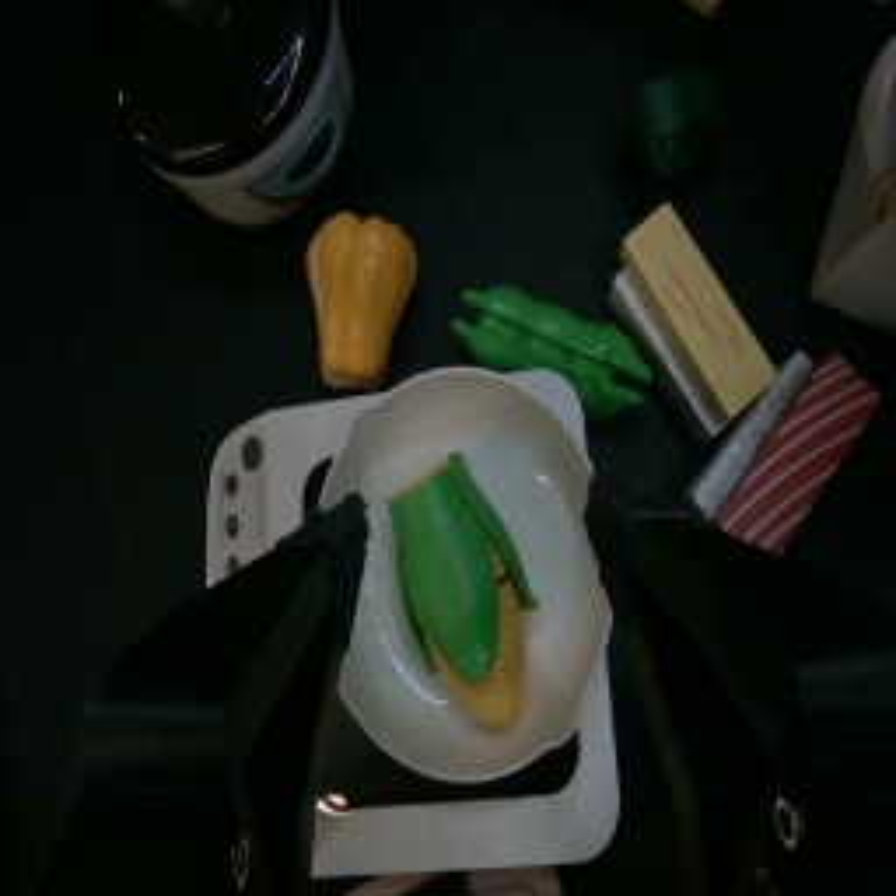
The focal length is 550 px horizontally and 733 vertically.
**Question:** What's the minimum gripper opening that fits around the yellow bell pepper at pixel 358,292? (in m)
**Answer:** 0.044 m wide.

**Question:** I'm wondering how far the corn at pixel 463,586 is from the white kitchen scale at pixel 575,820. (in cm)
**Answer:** It's about 9.4 cm.

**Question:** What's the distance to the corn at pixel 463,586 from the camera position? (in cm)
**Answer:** Its depth is about 22.3 cm.

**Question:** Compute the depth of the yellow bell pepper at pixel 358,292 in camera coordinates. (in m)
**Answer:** Roughly 0.260 m from the viewpoint.

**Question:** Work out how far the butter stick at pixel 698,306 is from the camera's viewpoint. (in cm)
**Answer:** It's roughly 24.1 cm from the lens.

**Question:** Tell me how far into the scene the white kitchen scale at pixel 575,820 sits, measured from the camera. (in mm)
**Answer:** Depth: 236 mm.

